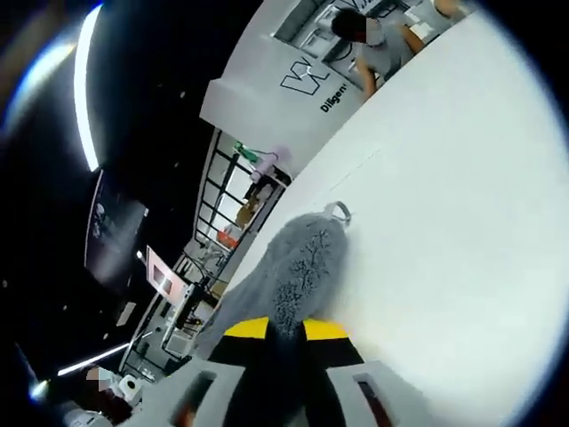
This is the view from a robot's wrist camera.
**Question:** For this image, is pixel (379, 294) less than 6.7 cm away from the camera? Return a boolean.
**Answer:** false

**Question:** Report the depth value at pixel (139, 202). No need to be exact.
**Answer:** approximately 55 cm

**Question:** distance from camera to pixel (401, 362)? No need to be exact.
**Answer:** approximately 6 cm

**Question:** If you measured from the camera, how much farther would pixel (148, 311) be than pixel (204, 92)? No need to be exact.
**Answer:** approximately 236 cm

**Question:** Please compute the straight-line distance between pixel (286, 343) and pixel (401, 362). No need to be exact.
**Answer:** approximately 6 cm

**Question:** Taking depth into account, what's the distance between pixel (379, 294) and pixel (323, 342)? No need to be exact.
**Answer:** approximately 5 cm

**Question:** How much distance lies between pixel (148, 311) and pixel (204, 92), point to point? No need to be exact.
**Answer:** approximately 631 cm

**Question:** Tell me the distance from the camera to pixel (286, 343). No need to be exact.
**Answer:** approximately 9 cm

